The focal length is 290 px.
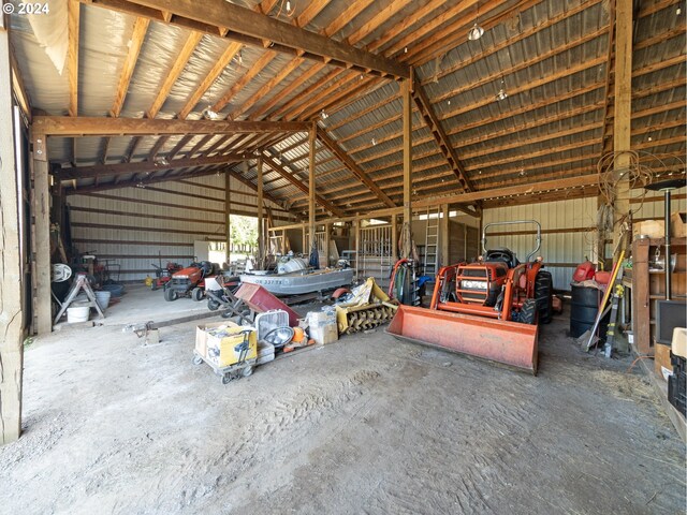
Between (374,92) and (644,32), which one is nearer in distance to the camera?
(644,32)

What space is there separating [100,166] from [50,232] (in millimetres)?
3559

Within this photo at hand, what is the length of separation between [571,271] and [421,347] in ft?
28.9

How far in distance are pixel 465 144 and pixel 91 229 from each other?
13.2 metres

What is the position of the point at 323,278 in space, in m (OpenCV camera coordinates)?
(-0.47, 0.50, 6.82)

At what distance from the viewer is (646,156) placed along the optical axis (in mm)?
7359

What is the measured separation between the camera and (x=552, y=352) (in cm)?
378

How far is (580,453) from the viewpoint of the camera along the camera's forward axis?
186cm

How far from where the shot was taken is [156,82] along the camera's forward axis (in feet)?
15.7

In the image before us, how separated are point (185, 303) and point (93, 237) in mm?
6559

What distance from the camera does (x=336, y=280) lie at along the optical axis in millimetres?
7195

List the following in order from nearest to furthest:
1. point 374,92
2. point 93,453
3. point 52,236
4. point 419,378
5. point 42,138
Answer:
point 93,453
point 419,378
point 42,138
point 52,236
point 374,92

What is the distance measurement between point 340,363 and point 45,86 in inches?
225

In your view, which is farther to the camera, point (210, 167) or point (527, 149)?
point (210, 167)

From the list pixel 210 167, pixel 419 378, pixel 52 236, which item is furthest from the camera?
pixel 210 167

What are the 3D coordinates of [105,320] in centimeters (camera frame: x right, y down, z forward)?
(-450, 119, 545)

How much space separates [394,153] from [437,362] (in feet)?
25.8

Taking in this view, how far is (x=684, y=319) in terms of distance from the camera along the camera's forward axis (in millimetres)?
2652

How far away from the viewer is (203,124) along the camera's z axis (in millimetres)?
6203

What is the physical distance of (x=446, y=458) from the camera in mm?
1820

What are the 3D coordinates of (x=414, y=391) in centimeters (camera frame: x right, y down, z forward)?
(67, 126, 272)

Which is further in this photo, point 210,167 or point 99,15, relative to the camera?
point 210,167

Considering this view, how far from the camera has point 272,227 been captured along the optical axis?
14641 mm
